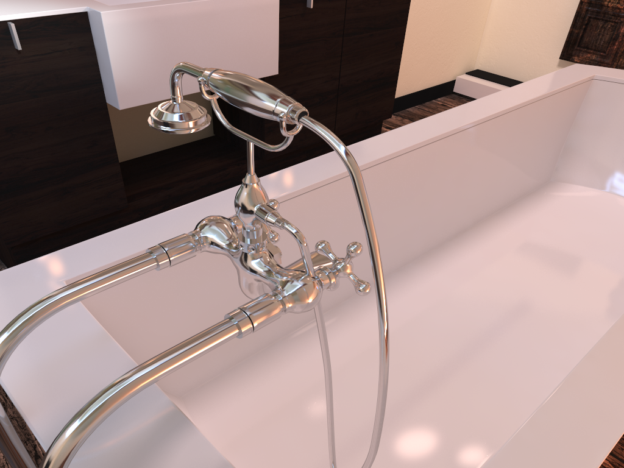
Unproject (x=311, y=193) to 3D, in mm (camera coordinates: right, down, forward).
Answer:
(-1, -131, 1136)

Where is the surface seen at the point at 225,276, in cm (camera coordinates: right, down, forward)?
(-17, 4, 108)

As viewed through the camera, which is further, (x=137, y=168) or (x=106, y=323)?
(x=137, y=168)

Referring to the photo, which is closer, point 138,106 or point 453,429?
point 453,429

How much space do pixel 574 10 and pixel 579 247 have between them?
2194mm

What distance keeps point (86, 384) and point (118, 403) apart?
0.73ft

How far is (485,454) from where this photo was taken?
3.48 feet

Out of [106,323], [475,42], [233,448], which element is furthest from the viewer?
[475,42]

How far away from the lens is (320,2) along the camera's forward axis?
80.4 inches

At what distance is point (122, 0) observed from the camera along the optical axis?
1.76m

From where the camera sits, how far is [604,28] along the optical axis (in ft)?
9.94

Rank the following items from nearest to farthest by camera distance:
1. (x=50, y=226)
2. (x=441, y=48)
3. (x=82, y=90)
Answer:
(x=82, y=90)
(x=50, y=226)
(x=441, y=48)

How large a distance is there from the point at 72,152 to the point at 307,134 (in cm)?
102

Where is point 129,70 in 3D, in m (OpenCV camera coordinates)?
(-0.53, -0.54, 1.57)

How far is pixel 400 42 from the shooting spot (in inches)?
97.5

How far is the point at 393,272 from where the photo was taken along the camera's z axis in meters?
1.51

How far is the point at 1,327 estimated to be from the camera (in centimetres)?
74

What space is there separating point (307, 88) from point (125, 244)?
1488 millimetres

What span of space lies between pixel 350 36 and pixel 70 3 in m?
1.13

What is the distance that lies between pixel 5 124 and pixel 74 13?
0.36 meters

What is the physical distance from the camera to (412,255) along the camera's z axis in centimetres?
155

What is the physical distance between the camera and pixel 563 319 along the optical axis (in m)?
1.38

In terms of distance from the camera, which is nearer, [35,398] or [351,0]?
[35,398]
